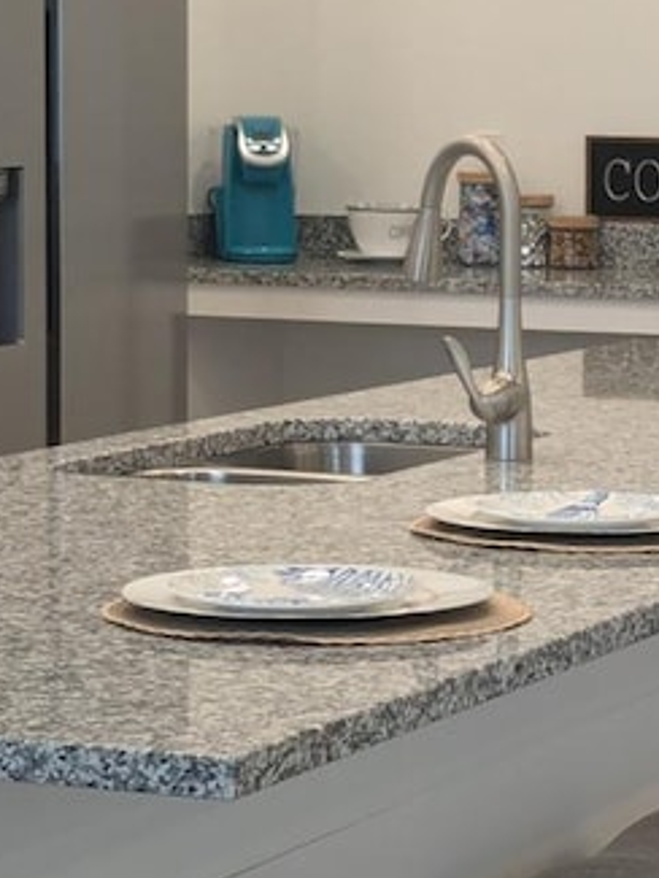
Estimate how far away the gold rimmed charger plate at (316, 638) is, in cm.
218.8
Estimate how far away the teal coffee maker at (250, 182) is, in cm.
668.8
